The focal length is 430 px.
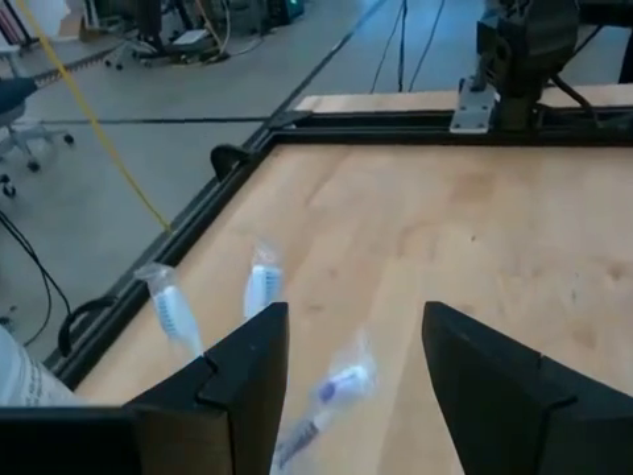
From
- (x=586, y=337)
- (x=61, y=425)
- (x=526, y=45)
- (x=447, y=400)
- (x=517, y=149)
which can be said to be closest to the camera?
(x=61, y=425)

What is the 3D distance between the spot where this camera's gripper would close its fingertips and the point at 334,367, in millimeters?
278

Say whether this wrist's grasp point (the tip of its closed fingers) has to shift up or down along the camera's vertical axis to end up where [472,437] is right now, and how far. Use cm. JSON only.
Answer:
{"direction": "down", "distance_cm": 1.8}

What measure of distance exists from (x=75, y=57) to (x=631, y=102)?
5.672 m

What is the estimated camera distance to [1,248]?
2.315 m

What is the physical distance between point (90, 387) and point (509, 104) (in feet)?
1.908

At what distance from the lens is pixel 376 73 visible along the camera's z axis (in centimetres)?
304.4

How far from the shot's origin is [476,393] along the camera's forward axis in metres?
0.077

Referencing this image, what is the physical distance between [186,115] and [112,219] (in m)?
1.225

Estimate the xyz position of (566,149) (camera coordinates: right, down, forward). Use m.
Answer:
(0.315, -0.110, 0.537)

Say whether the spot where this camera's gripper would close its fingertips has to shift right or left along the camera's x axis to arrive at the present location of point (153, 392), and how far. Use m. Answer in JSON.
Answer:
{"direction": "left", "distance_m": 0.034}

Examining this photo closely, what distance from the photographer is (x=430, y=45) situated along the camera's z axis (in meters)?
3.062

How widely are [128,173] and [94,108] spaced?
156.9cm

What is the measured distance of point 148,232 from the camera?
2.136 meters

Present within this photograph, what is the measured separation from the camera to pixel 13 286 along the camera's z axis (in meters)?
2.034

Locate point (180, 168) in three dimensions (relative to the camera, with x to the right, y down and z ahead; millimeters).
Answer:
(-826, -418, 2584)

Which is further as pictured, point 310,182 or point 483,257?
point 310,182

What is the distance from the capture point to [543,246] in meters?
0.425

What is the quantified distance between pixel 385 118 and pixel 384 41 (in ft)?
10.635

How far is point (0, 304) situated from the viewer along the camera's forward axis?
1946mm

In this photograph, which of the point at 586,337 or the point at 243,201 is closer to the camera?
the point at 586,337

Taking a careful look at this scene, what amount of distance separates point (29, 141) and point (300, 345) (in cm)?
381.4

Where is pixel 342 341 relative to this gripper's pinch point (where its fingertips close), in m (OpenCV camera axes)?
(0.014, 0.075, 0.281)

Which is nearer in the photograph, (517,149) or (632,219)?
(632,219)

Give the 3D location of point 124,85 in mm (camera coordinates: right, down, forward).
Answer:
(-1856, -1472, 4115)

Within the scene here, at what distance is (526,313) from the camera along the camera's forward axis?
372mm

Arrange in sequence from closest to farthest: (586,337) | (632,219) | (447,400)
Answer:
(447,400) < (586,337) < (632,219)
